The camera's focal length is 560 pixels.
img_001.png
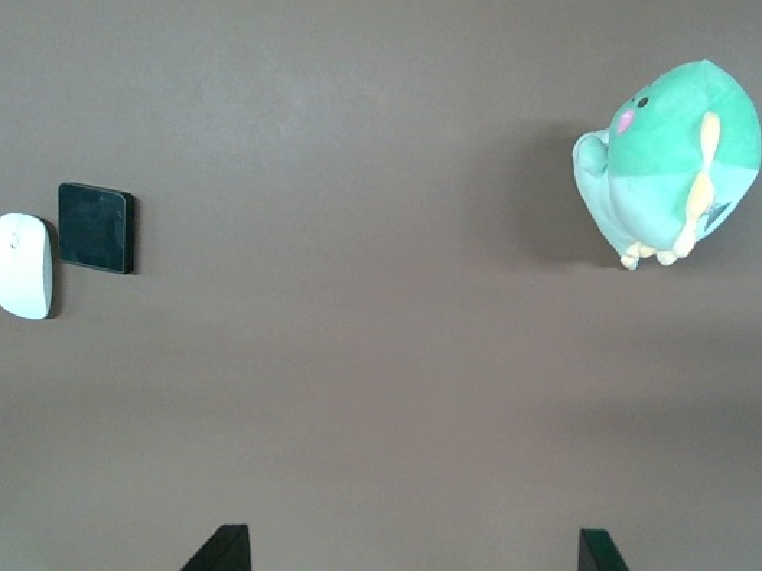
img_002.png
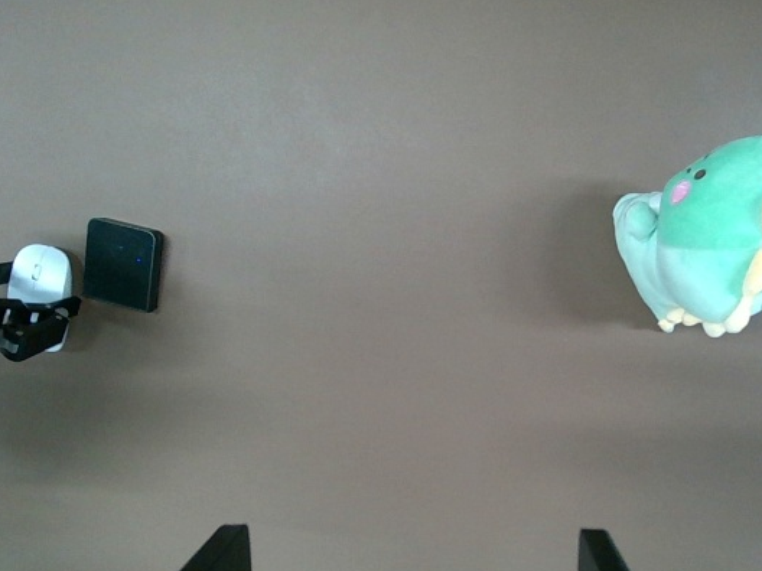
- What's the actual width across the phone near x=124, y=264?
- 8.0 centimetres.
